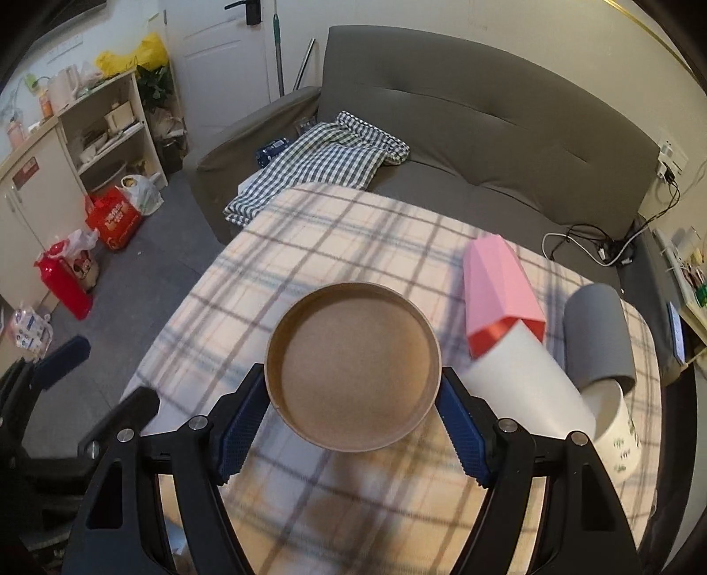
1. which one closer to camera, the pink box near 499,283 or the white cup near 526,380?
the white cup
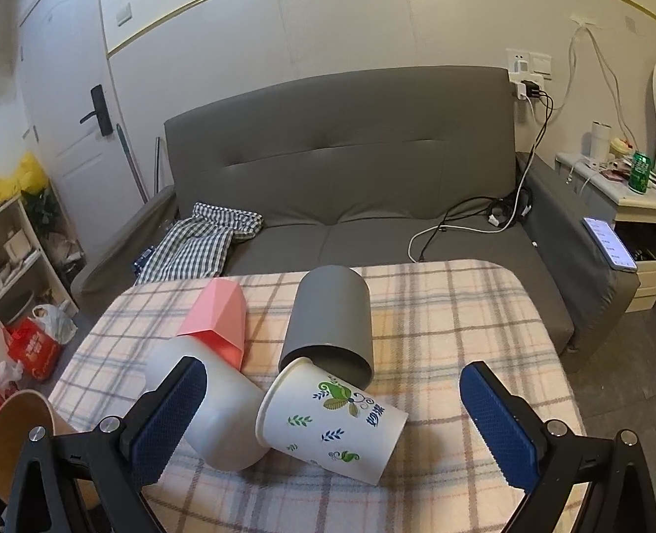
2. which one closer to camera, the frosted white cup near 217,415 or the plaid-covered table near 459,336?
the frosted white cup
